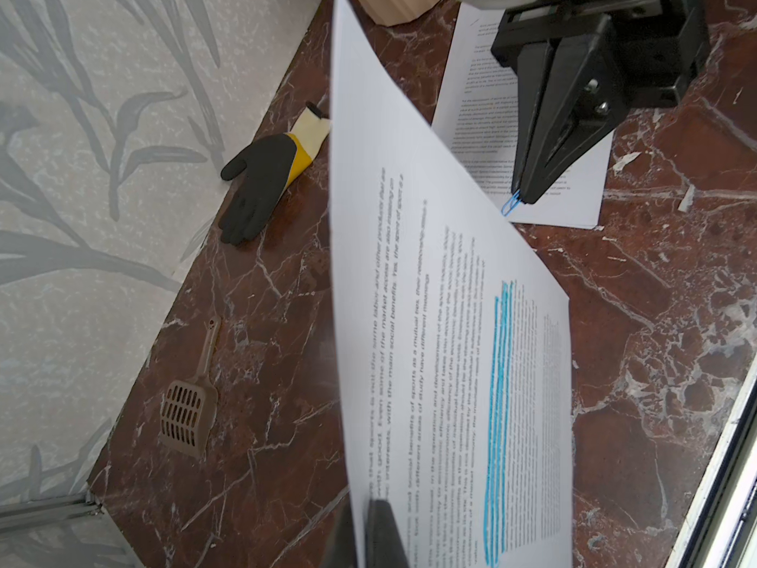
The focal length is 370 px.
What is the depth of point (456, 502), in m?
0.14
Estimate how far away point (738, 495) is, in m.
0.29
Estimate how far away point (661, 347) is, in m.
0.34
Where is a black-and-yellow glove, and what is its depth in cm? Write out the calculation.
Position in the image: (276, 157)
Opposite edges: (221, 228), (311, 104)
Size in the image = sqrt((311 - 221)^2 + (228 - 104)^2) = 153 px
Physical size: about 23.9 cm
Depth = focal length * physical size / size in the image = 370 * 23.9 / 153 = 57.8 cm
